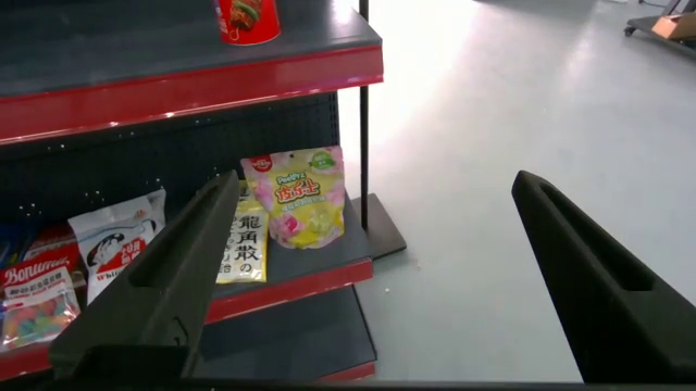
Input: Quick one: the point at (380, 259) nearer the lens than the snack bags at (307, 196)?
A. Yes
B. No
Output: B.
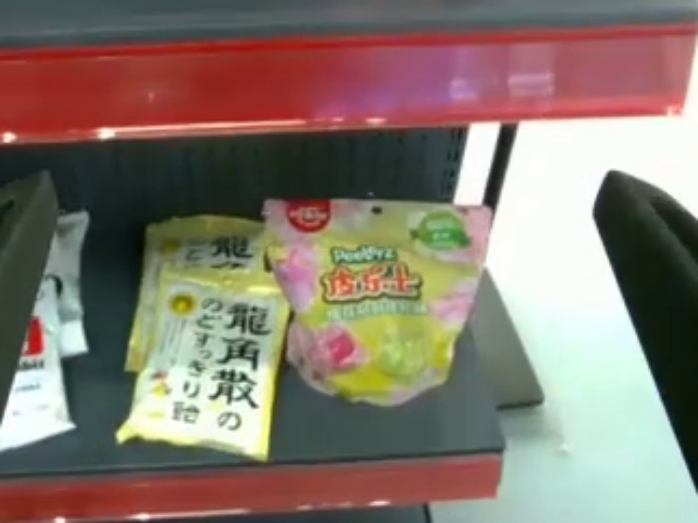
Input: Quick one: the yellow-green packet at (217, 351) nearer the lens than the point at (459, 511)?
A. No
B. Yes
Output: B.
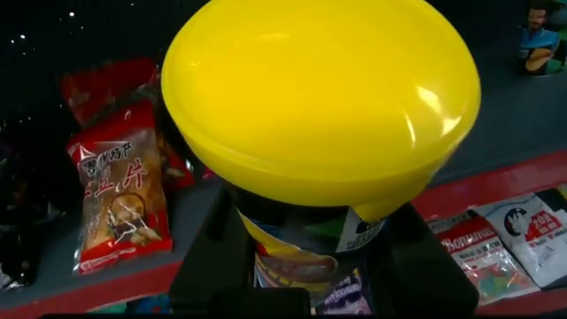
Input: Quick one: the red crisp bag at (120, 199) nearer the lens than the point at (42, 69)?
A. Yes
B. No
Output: A.
